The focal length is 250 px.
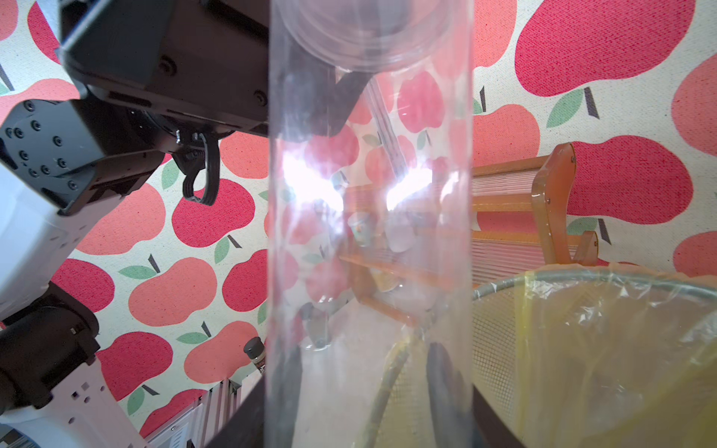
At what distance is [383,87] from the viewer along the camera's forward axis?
69mm

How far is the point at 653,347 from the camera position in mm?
154

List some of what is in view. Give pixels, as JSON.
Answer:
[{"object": "mesh bin", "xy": [581, 279]}]

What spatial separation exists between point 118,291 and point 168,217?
193 millimetres

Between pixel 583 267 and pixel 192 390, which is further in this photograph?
pixel 192 390

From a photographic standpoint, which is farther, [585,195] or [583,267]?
[585,195]

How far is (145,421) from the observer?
0.650 m

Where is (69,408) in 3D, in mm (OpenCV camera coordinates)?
(-299, 184, 258)

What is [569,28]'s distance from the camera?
0.350 m

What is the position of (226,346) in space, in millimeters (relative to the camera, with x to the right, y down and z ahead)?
(-372, 336, 693)

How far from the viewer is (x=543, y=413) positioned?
20.3 cm

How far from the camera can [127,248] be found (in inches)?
22.65

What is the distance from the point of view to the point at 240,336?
27.69 inches

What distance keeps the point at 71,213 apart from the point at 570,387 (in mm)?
378

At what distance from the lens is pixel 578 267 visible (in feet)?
0.592

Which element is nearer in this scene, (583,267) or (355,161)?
(355,161)

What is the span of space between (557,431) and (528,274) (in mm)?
123
